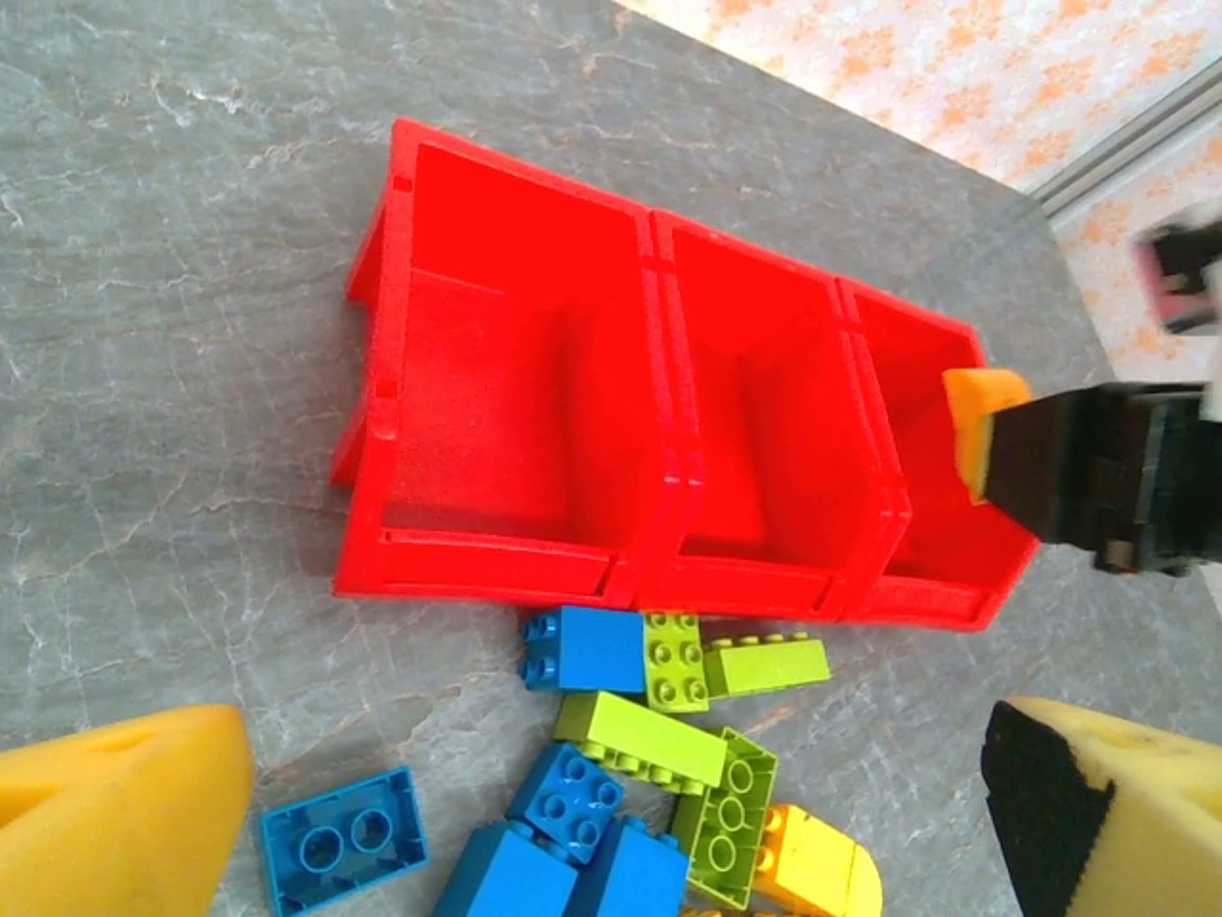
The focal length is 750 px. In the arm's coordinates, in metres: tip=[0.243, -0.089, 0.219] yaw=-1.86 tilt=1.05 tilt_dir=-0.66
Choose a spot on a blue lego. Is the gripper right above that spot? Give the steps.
Blue lego: at (337, 841)
Where the gripper would land: (301, 809)
Offset right in the image ≈ 0.012 m
Offset up in the image ≈ -0.009 m
Image right, in the arm's axes = (cos(yaw), sin(yaw)) = (cos(-1.86), sin(-1.86)) = (-0.285, -0.958)
Image up, in the arm's axes = (-sin(yaw), cos(yaw)) = (0.958, -0.285)
Move = offset right · image right + offset up · image up = 0.012 · (-0.285, -0.958) + (-0.009) · (0.958, -0.285) = (-0.012, -0.009) m
New position = tip + move = (0.243, -0.089) + (-0.012, -0.009) = (0.231, -0.098) m
Length of the move = √((-0.012)² + (-0.009)²) = 0.015 m
Lined up (within 0.02 m)? 0.015 < 0.02, so yes
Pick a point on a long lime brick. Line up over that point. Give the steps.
Long lime brick: at (753, 663)
Where the gripper would land: (301, 809)
Offset right in the image ≈ 0.180 m
Offset up in the image ≈ 0.064 m
Image right, in the arm's axes = (cos(yaw), sin(yaw)) = (cos(-1.86), sin(-1.86)) = (-0.285, -0.958)
Image up, in the arm's axes = (-sin(yaw), cos(yaw)) = (0.958, -0.285)
Move = offset right · image right + offset up · image up = 0.180 · (-0.285, -0.958) + 0.064 · (0.958, -0.285) = (0.010, -0.191) m
New position = tip + move = (0.243, -0.089) + (0.010, -0.191) = (0.253, -0.280) m
Length of the move = √(0.010² + (-0.191)²) = 0.191 m
Lined up already (within 0.02 m)? 0.191 ≥ 0.02, so no
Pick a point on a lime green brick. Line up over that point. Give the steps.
Lime green brick: at (634, 740)
Where the gripper would land: (301, 809)
Offset right in the image ≈ 0.117 m
Offset up in the image ≈ 0.028 m
Image right, in the arm's axes = (cos(yaw), sin(yaw)) = (cos(-1.86), sin(-1.86)) = (-0.285, -0.958)
Image up, in the arm's axes = (-sin(yaw), cos(yaw)) = (0.958, -0.285)
Move = offset right · image right + offset up · image up = 0.117 · (-0.285, -0.958) + 0.028 · (0.958, -0.285) = (-0.007, -0.120) m
New position = tip + move = (0.243, -0.089) + (-0.007, -0.120) = (0.236, -0.209) m
Length of the move = √((-0.007)² + (-0.120)²) = 0.120 m
Lined up already (within 0.02 m)? 0.120 ≥ 0.02, so no
